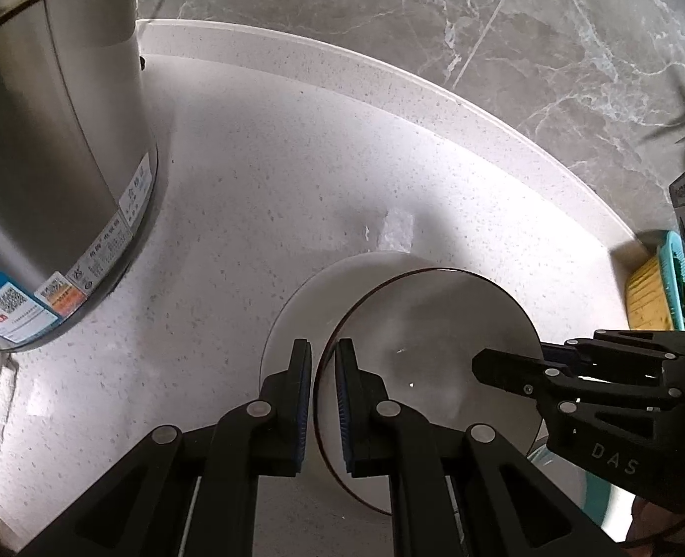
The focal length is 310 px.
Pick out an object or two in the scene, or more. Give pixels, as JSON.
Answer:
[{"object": "white plate", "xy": [297, 311]}, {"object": "steel pot", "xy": [24, 177]}, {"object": "teal-rimmed dish", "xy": [584, 490]}]

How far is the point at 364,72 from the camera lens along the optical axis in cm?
30.0

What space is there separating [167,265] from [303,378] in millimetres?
144

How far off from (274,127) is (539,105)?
1.054ft

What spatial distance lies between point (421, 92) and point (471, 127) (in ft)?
0.260

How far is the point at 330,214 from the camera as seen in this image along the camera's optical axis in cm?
24.7

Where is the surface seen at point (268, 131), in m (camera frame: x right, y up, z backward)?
(-0.073, 0.146, -0.275)

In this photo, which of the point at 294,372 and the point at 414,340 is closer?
the point at 294,372

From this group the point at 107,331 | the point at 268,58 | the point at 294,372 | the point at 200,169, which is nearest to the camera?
the point at 294,372

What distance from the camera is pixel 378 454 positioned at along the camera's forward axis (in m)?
0.066

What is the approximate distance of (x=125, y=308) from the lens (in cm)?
16.3

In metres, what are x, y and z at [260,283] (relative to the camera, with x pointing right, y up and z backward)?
(-0.054, -0.004, -0.200)

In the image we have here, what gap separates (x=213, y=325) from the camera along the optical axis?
178 millimetres

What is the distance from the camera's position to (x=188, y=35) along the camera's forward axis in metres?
0.264

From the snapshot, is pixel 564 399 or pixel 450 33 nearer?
pixel 564 399

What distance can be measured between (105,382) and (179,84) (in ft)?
1.101

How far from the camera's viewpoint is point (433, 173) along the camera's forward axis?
1.070 feet

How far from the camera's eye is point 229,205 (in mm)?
220
